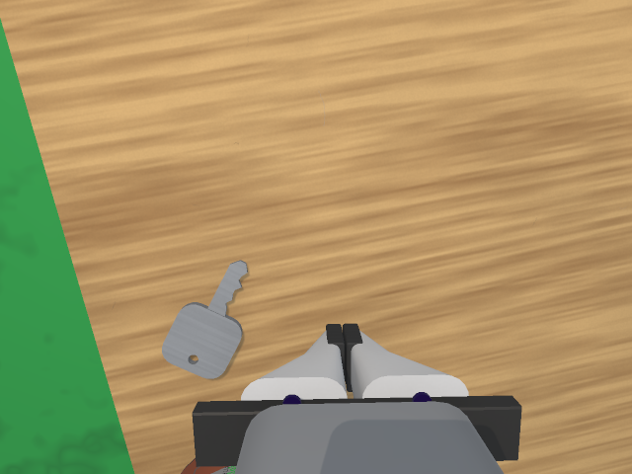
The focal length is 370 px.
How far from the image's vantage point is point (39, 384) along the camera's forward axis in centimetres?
14.6

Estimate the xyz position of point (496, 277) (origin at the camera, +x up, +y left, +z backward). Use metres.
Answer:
(-0.017, -0.075, -0.155)

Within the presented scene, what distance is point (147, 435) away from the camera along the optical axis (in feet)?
0.498

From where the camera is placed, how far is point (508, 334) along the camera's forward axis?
0.522 feet

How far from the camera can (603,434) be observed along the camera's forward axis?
0.558ft

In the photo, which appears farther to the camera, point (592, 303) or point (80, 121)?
point (592, 303)

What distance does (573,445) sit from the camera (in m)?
0.170

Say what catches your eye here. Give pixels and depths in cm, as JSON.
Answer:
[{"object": "key", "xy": [206, 330], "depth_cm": 14.5}]

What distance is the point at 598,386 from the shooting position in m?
0.166

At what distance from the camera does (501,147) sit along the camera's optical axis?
14.7 centimetres

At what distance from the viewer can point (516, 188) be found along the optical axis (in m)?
0.150

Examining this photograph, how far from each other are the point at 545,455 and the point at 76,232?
0.727 ft

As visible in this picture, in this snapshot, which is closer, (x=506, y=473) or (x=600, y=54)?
(x=600, y=54)

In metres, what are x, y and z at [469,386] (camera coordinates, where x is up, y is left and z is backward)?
(-0.065, -0.067, -0.161)

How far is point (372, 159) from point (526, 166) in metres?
0.063

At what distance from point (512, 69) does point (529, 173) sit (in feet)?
0.134

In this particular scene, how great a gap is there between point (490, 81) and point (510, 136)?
0.023 m
